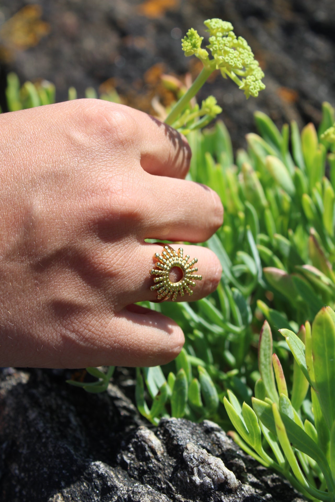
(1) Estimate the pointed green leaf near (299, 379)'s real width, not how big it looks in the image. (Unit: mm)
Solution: 6mm
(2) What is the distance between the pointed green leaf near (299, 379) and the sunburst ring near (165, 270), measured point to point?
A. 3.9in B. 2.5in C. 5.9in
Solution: B. 2.5in
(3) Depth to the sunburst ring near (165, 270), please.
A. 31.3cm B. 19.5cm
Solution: B. 19.5cm
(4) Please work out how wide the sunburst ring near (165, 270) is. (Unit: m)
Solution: 0.020m
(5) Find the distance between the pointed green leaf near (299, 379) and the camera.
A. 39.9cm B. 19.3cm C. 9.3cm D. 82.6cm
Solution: B. 19.3cm
